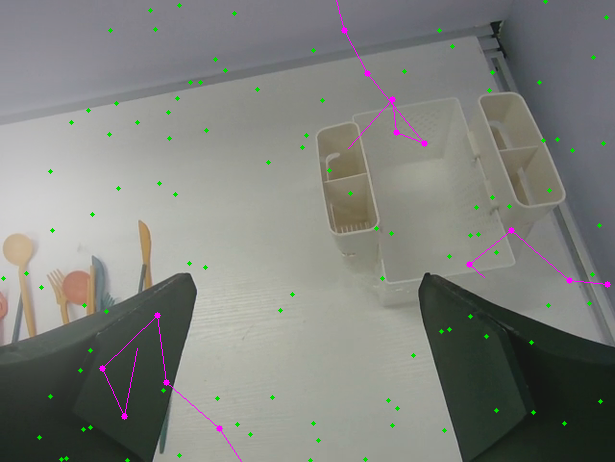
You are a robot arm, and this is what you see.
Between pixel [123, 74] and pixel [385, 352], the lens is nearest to pixel [385, 352].
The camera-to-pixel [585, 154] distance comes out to 0.462 meters.
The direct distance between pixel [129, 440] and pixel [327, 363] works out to 0.345 meters.
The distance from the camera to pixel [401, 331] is 0.424 meters.
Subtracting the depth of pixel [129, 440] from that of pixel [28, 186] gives 0.482 meters.
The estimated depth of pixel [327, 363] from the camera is 0.421 meters.
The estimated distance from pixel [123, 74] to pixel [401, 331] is 0.577 meters.
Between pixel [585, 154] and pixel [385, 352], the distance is 0.347 meters.
